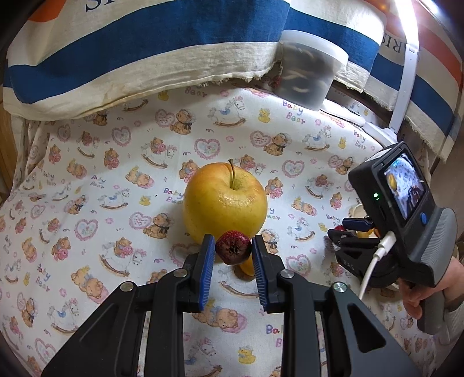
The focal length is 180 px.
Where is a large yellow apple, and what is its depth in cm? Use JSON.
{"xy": [225, 201], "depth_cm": 15.1}
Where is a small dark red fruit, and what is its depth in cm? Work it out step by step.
Position in the image: (232, 251)
Endpoints: (220, 259), (247, 236)
Apparent size = √((247 − 220)² + (259 − 236)²) = 35 px
True size ≈ 2.5 cm
Depth = focal length × true size ÷ apparent size = 180 × 2.5 ÷ 35 = 12.9 cm
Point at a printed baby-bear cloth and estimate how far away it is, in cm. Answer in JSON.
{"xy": [115, 174], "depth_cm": 23.6}
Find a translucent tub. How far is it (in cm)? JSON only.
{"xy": [311, 74], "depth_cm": 18.1}
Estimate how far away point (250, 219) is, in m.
0.155
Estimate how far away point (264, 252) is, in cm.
9.8
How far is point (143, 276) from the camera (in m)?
0.145
